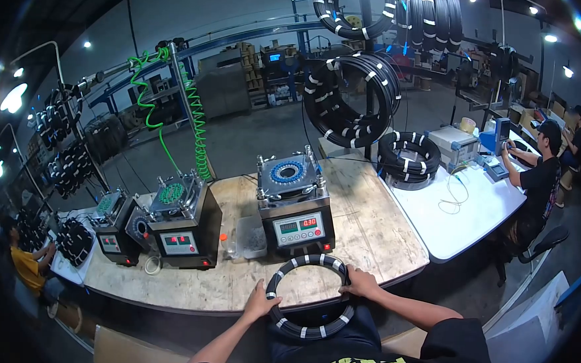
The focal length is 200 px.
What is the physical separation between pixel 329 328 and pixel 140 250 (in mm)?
951

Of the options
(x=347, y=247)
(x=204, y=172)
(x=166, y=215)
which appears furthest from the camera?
(x=204, y=172)

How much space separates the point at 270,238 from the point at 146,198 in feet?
2.603

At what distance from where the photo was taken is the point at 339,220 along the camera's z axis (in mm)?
812

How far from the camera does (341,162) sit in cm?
108.5

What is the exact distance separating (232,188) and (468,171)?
1385mm

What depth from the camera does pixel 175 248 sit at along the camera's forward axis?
65.1 cm

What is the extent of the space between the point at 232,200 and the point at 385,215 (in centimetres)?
72.4

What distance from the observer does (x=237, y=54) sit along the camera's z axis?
381.3 centimetres

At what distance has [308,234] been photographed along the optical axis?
0.640 meters

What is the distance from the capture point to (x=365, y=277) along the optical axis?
1.689 ft

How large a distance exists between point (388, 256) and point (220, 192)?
88.2 cm

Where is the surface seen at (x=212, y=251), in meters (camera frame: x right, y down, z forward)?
(-0.314, 0.285, 0.741)

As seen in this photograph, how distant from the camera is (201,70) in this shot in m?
3.833

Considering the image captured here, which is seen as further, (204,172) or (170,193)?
(204,172)

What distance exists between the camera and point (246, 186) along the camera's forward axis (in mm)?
1075

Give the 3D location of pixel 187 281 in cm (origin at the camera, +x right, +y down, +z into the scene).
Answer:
(-41.5, 40.8, 67.6)

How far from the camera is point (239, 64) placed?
11.858 ft

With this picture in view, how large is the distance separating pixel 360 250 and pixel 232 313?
51.4 cm

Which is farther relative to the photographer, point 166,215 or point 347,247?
point 347,247

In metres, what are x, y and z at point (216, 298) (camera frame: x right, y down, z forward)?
(-0.273, 0.430, 0.620)

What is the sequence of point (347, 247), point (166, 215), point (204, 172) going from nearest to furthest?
1. point (166, 215)
2. point (347, 247)
3. point (204, 172)
